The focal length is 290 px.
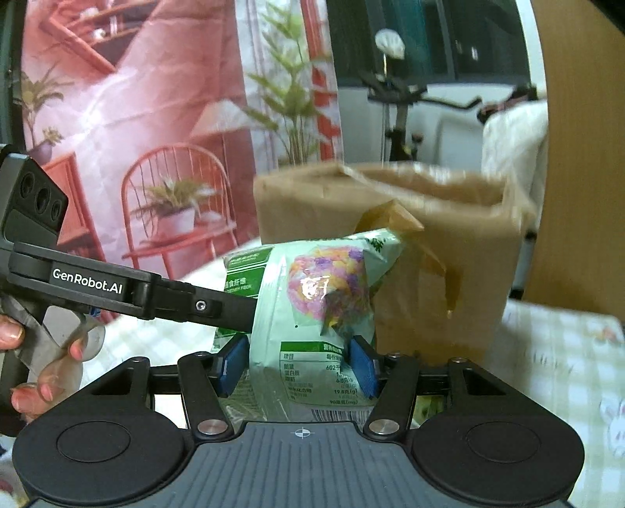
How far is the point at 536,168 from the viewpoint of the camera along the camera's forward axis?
53.5cm

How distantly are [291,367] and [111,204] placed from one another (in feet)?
3.459

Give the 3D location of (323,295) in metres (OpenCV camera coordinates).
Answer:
(0.011, 0.010, 0.122)

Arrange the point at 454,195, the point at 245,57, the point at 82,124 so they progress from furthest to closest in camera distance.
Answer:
1. the point at 245,57
2. the point at 82,124
3. the point at 454,195

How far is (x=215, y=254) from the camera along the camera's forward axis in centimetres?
115.6

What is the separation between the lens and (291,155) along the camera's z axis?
113.0cm

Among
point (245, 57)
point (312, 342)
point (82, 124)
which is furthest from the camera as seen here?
point (245, 57)

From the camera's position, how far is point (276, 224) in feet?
1.128

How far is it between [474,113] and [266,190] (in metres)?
1.262

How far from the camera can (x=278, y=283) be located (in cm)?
13.6

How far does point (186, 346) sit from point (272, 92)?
98.7 centimetres

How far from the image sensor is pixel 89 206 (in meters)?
0.832

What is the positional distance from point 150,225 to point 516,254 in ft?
3.576

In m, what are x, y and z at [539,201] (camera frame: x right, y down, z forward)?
(0.657, -0.194, 0.571)

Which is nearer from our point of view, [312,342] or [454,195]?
[312,342]

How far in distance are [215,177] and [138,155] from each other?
0.312 meters

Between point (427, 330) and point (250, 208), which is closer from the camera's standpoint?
point (427, 330)

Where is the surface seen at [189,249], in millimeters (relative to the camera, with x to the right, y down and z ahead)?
(-432, -90, 1094)

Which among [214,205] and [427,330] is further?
[214,205]

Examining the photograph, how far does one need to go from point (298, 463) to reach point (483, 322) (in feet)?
0.792

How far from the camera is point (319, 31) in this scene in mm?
929

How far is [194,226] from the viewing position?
1.068m

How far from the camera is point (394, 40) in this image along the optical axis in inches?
52.29
